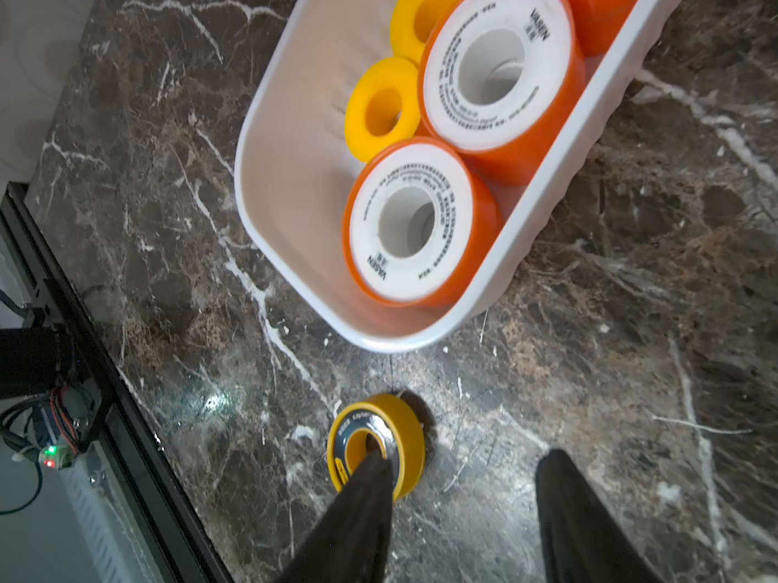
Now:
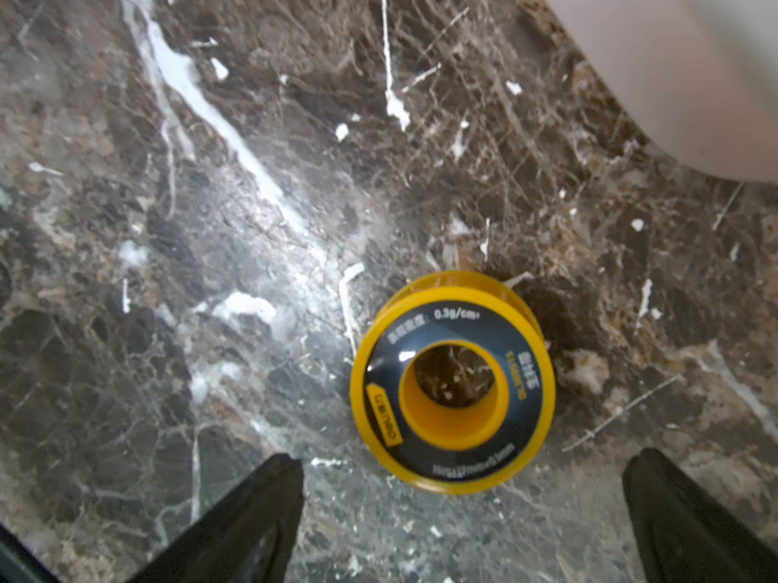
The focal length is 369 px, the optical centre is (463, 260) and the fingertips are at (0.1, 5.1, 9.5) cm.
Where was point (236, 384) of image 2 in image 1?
[302, 474]
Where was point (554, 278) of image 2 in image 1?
[417, 387]
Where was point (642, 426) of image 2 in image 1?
[481, 468]
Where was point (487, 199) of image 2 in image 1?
[381, 355]
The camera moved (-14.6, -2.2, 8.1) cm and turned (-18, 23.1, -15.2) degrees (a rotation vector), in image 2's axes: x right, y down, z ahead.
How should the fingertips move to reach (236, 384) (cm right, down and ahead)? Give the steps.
In image 1: (302, 474)
Lens distortion: small
Without the rotation = (302, 474) rotated by (18, -23.1, 15.2) degrees = (59, 305)
Shift in x = 59 - 236 = -177 px
Pixels from centre = 59 - 463 = -404 px
Depth = (focal length * move right - pixels from centre * move ahead) / shift = (369 * (-14.6) - (-404) * 8.1) / (-177) = (-5387.4 - (-3272.4)) / (-177) = -2115 / (-177) = 11.9 cm
Right of the camera: about -7.3 cm
Down from the camera: about 3.8 cm
From the fingertips = (right, down, depth) - fingertips = (-7.3, 3.8, 11.9) - (0.1, 5.1, 9.5) = (-7.4, -1.3, 2.4) cm
Would closing now pinch that exact spot? no
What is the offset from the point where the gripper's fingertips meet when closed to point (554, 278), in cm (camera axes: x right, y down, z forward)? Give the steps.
In image 1: (417, 387)
Lens distortion: small
Without the rotation = (417, 387) rotated by (18, -23.1, 15.2) degrees = (235, 237)
Shift in x = 235 - 554 = -319 px
Pixels from centre = 235 - 463 = -228 px
Depth = (focal length * move right - pixels from centre * move ahead) / shift = (369 * (-14.6) - (-228) * 8.1) / (-319) = (-5387.4 - (-1846.8)) / (-319) = -3540.6 / (-319) = 11.1 cm
Right of the camera = (x - centre x) * depth / focal length = (554 - 463) * 11.1 / 369 = 2.7 cm
Down from the camera = (y - centre y) * depth / focal length = (278 - 260) * 11.1 / 369 = 0.5 cm
From the fingertips = (right, down, depth) - fingertips = (2.7, 0.5, 11.1) - (0.1, 5.1, 9.5) = (2.6, -4.6, 1.6) cm
Would closing now pinch that exact spot? no
